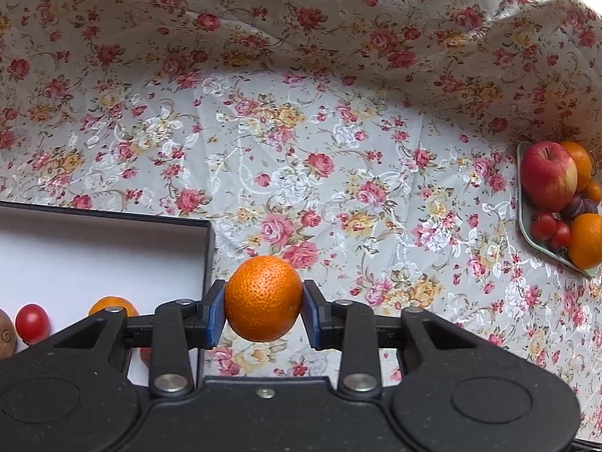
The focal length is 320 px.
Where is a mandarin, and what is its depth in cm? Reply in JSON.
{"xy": [262, 298], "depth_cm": 12.8}
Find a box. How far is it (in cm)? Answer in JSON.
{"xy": [208, 258], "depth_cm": 21.7}
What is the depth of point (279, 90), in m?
0.319
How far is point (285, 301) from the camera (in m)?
0.131
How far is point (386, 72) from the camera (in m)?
0.305
